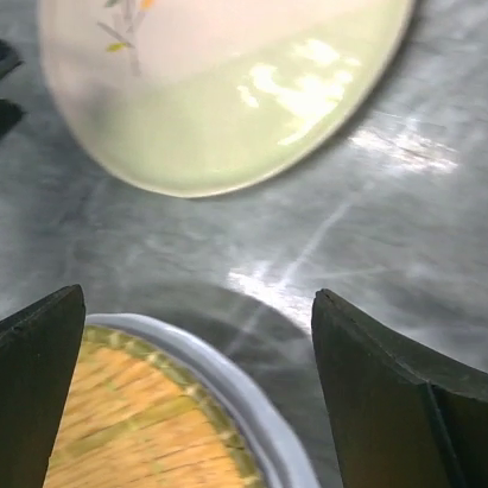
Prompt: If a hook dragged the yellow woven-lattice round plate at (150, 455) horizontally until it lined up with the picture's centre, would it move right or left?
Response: Right.

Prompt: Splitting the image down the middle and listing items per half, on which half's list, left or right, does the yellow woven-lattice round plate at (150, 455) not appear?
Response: Right.

